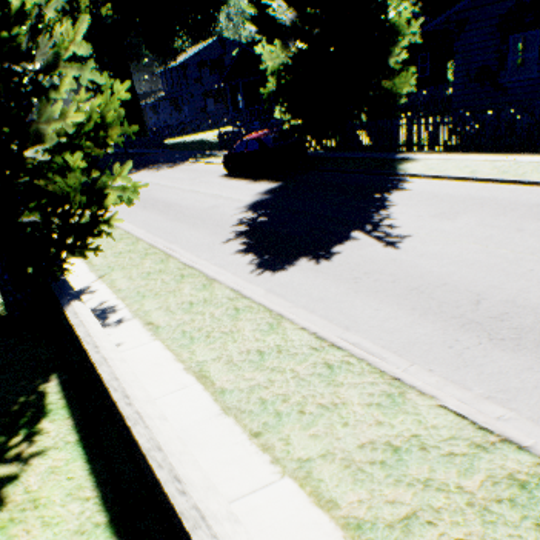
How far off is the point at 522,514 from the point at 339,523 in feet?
4.63

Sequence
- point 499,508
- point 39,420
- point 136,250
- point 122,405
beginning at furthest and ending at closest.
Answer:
point 136,250, point 39,420, point 122,405, point 499,508

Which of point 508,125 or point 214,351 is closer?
point 214,351

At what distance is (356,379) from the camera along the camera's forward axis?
6033mm

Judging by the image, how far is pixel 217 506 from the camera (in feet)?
10.8

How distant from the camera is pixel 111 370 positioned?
5.49 m

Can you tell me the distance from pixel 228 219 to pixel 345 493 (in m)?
12.4

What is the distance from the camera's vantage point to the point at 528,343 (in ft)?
21.5

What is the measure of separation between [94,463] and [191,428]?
1.18 m

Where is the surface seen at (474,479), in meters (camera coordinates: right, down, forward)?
(1.77, 1.84, 4.28)

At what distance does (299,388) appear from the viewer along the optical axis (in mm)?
5977

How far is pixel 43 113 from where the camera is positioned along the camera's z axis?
834 centimetres

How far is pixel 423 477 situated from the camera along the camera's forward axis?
4345 mm

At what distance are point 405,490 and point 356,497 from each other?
17.0 inches

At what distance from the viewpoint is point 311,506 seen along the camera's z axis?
4.13 metres

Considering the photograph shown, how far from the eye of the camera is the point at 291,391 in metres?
5.93

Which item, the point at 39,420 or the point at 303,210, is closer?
the point at 39,420

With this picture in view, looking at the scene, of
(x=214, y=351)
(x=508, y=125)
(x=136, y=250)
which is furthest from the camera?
(x=508, y=125)

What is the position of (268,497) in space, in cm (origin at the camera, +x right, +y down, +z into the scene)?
(-1, 210, 428)

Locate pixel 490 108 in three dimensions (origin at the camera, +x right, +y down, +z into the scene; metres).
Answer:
(8.88, -6.35, 23.05)

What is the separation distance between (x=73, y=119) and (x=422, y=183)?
11.3m

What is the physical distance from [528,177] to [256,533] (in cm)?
1335

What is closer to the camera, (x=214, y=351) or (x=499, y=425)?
(x=499, y=425)
